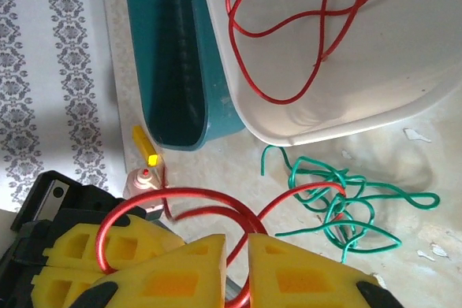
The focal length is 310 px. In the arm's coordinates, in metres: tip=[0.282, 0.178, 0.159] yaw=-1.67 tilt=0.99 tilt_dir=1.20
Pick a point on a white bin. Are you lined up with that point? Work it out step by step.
White bin: at (424, 97)
Spot straight below the gripper: (450, 161)
Gap right in the image ≈ 0.010 m, after correcting for the viewing angle (in raw pixels, the point is left of the landing spot)
Gap up in the image ≈ 0.041 m
Image right, in the arm's axes = (cos(yaw), sin(yaw)) = (cos(-1.67), sin(-1.67)) = (-0.099, -0.995)
Image up, in the arm's axes = (-sin(yaw), cos(yaw)) = (0.995, -0.099)
Move = gap right × image right + gap up × image up = 0.010 × (-0.099, -0.995) + 0.041 × (0.995, -0.099) = (0.040, -0.014) m
Goal = tip + move = (0.282, 0.178) + (0.040, -0.014) = (0.322, 0.164) m
Length of the move = √(0.040² + (-0.014)²) = 0.042 m
Lined up (within 0.02 m)? 0.042 ≥ 0.02, so no
